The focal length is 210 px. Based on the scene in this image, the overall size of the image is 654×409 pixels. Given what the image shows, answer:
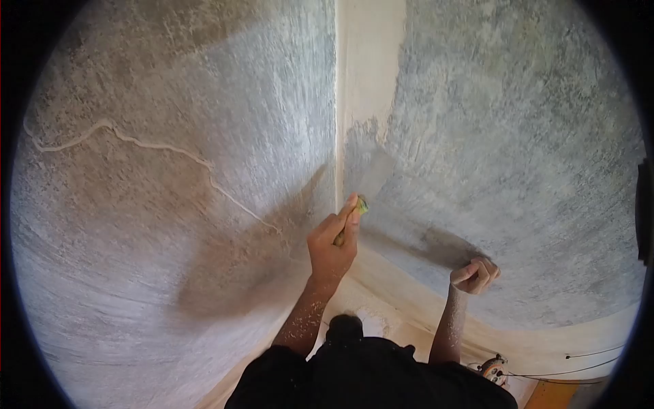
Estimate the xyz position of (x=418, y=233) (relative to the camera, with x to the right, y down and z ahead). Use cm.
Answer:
(18.2, 4.4, 41.2)

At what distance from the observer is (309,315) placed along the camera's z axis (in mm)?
345

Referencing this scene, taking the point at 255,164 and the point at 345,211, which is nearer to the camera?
the point at 255,164

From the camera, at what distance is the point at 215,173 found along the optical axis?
18.4cm

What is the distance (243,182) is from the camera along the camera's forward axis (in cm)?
22.8

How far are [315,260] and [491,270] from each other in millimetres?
304

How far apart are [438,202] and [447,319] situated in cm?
28.1

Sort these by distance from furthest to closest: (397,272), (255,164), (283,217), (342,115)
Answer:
(397,272) > (283,217) > (342,115) > (255,164)

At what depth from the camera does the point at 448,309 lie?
37.7 centimetres

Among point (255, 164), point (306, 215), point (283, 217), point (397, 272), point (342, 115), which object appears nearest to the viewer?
point (255, 164)

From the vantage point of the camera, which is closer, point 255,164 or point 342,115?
point 255,164

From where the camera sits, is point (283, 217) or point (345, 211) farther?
point (283, 217)

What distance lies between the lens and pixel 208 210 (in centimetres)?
20.1

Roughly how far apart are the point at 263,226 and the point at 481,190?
0.327 metres

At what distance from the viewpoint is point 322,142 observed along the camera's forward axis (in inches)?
12.46

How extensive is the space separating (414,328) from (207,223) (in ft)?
5.233

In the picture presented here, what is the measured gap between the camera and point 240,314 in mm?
456

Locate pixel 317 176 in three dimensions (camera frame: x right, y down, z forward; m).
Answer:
(-0.026, -0.064, 0.377)

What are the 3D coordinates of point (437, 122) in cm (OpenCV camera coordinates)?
(12.1, -10.3, 20.2)

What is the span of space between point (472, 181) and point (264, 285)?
0.483 meters

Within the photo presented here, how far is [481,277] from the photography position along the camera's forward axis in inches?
10.92

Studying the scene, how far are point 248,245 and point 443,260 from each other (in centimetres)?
41.0

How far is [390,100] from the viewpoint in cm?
22.1
